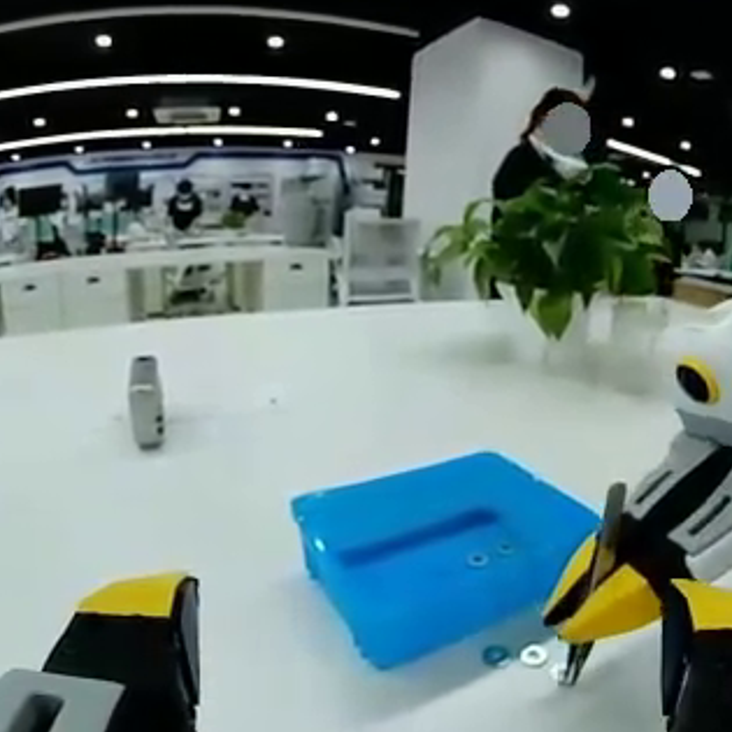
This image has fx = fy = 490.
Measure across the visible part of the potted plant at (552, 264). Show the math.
Real size ≈ 21.3 cm
Edges: (521, 198), (579, 322)
Apparent size = sqrt((579 - 521)^2 + (322 - 198)^2) = 137 px
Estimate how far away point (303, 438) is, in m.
0.496
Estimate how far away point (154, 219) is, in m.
4.347
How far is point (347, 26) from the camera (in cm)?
326.9
